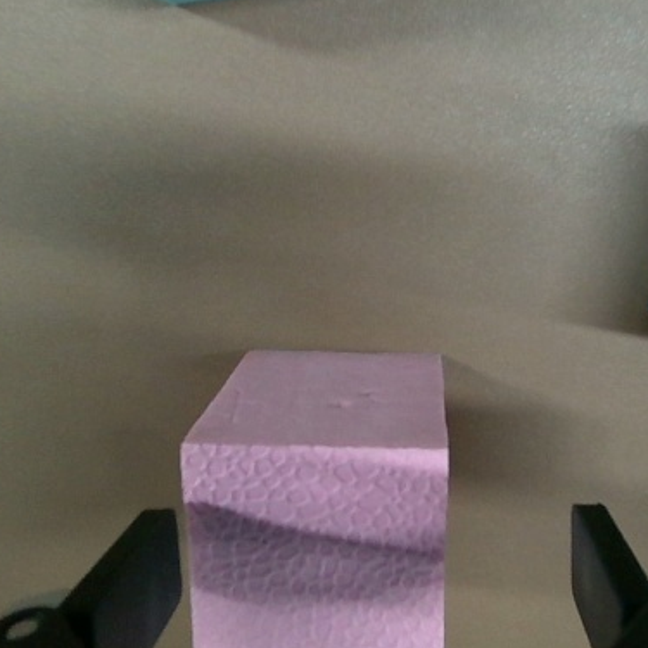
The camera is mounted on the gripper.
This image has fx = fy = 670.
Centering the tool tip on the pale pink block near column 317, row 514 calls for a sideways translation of 1.1 cm left.
